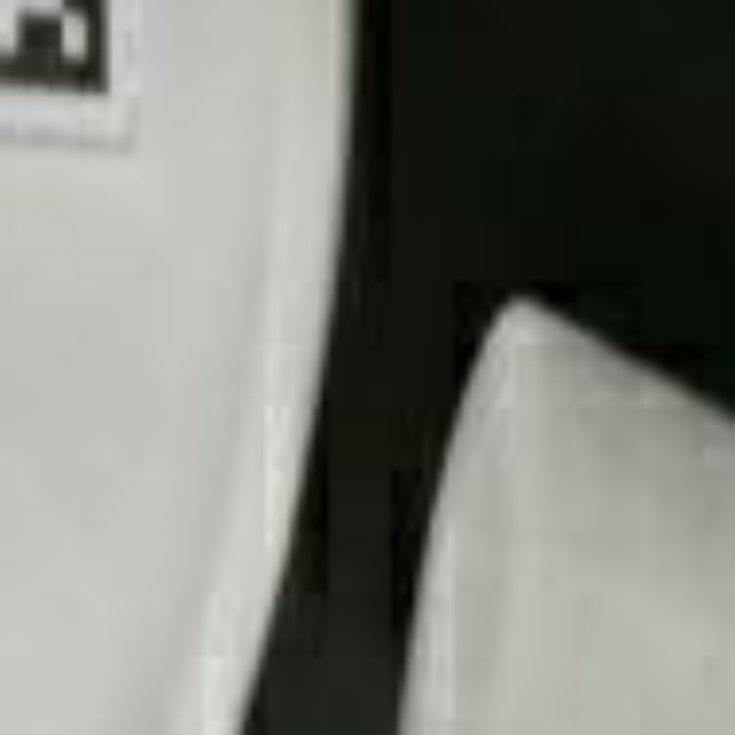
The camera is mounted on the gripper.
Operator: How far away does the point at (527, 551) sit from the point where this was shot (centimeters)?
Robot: ~11.1 cm
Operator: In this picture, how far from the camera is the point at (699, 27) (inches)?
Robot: ~5.7 in
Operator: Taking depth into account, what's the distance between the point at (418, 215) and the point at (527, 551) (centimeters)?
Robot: ~4.5 cm
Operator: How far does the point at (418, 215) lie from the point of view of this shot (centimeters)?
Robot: ~15.0 cm
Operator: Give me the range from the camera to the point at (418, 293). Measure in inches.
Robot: ~5.9 in
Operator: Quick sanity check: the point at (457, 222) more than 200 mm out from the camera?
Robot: Nope
